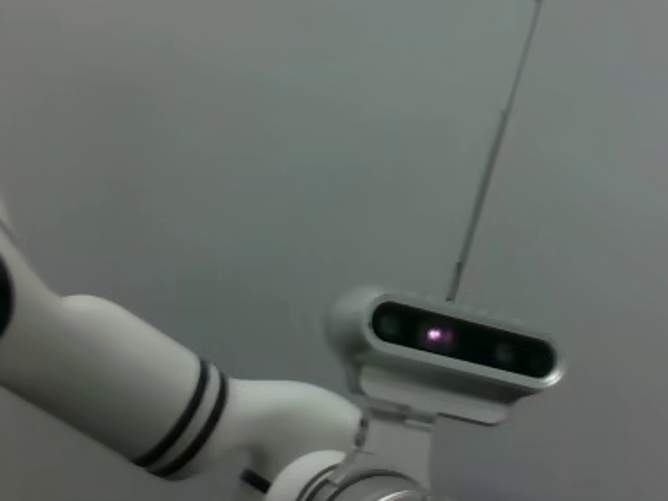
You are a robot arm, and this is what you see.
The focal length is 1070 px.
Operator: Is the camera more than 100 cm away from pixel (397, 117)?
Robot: Nope.
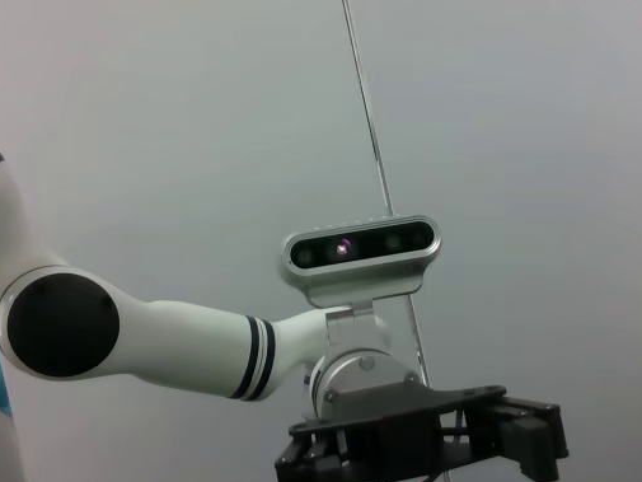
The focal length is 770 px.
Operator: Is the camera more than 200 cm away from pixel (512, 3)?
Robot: Nope.
